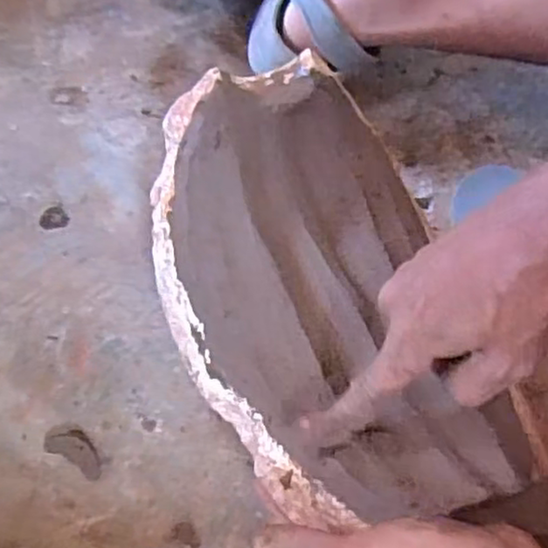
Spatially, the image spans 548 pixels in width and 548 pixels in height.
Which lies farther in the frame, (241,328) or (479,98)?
(479,98)

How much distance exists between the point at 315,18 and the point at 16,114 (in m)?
0.28

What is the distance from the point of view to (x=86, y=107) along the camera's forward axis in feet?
2.05

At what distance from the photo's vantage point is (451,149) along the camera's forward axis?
627 millimetres

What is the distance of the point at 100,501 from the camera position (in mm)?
432

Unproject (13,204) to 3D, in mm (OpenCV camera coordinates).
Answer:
(-217, -58, 560)

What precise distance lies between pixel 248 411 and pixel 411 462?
0.10 metres

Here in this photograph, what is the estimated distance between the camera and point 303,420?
0.38 meters

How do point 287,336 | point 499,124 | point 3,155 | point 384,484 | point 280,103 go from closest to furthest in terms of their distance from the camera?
point 384,484, point 287,336, point 280,103, point 3,155, point 499,124

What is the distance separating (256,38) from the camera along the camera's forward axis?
0.61 metres

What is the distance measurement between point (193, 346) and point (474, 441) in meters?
0.18

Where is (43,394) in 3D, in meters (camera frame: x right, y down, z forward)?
(-0.162, 0.085, 0.469)

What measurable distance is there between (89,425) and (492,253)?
0.936ft

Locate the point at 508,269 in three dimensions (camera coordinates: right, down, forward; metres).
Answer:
(0.115, -0.002, 0.338)

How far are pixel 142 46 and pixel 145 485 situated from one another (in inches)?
17.04

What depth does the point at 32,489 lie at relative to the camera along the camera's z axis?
1.416 ft

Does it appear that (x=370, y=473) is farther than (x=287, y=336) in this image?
No

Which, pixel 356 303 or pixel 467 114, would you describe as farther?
pixel 467 114

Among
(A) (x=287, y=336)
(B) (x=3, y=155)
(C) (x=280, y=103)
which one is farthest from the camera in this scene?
(B) (x=3, y=155)

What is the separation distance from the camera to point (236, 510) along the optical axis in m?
0.44

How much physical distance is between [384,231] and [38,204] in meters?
0.29

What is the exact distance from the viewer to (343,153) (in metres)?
0.48

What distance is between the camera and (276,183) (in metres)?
0.47
